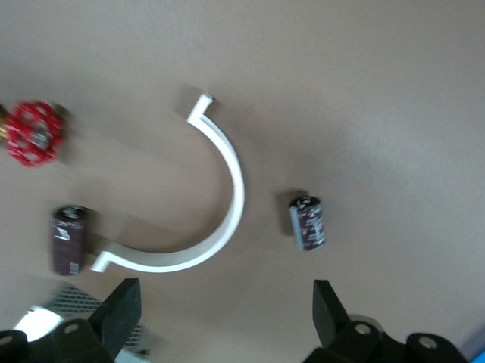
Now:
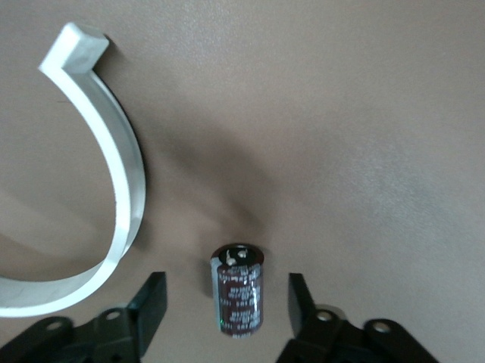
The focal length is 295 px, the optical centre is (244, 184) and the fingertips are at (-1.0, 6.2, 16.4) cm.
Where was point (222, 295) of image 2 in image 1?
[301, 226]
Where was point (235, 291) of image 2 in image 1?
[308, 221]
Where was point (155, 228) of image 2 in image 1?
[250, 197]
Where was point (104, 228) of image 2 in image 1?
[219, 206]
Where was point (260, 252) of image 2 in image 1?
[316, 198]
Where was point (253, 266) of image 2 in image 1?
[316, 205]
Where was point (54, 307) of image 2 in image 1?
[199, 260]
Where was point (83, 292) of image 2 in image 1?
[217, 247]
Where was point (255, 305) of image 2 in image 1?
[321, 228]
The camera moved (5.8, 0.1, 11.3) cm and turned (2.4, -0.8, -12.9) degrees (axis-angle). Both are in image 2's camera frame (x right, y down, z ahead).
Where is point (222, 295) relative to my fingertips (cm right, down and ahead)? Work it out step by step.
Match in image 1: (301, 226)
Lens distortion: small
Corrected for the turn = (301, 226) rotated by (-2.4, 0.8, 12.9) degrees = (293, 251)
Shift in x = 293 − 222 = 71 px
Pixels from centre = 293 − 244 = 49 px
Depth = (focal length × move right − pixels from centre × move ahead) / shift = (295 × 5.8 − 49 × 11.3) / 71 = (1711 − 553.7) / 71 = 1157.3 / 71 = 16.3 cm
Right of the camera = (x − centre x) × depth / focal length = (222 − 244) × 16.3 / 295 = -1.2 cm
Down from the camera = (y − centre y) × depth / focal length = (295 − 184) × 16.3 / 295 = 6.1 cm
Offset = (right, down, depth) − fingertips = (-1.2, 6.1, 16.3) − (-1.0, 6.2, 16.4) = (-0.2, -0.1, -0.1) cm
Would the fingertips close on that exact spot? yes
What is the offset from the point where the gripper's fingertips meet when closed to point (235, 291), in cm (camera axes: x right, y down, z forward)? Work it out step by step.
Match in image 1: (308, 221)
Lens distortion: small
Corrected for the turn = (308, 221) rotated by (-2.4, 0.8, 12.9) degrees = (301, 248)
Shift in x = 301 − 235 = 66 px
Pixels from centre = 301 − 244 = 57 px
Depth = (focal length × move right − pixels from centre × move ahead) / shift = (295 × 5.8 − 57 × 11.3) / 66 = (1711 − 644.1) / 66 = 1066.9 / 66 = 16.2 cm
Right of the camera = (x − centre x) × depth / focal length = (235 − 244) × 16.2 / 295 = -0.5 cm
Down from the camera = (y − centre y) × depth / focal length = (291 − 184) × 16.2 / 295 = 5.9 cm
Offset = (right, down, depth) − fingertips = (-0.5, 5.9, 16.2) − (-1.0, 6.2, 16.4) = (0.5, -0.3, -0.2) cm
Would the fingertips close on that exact spot? yes
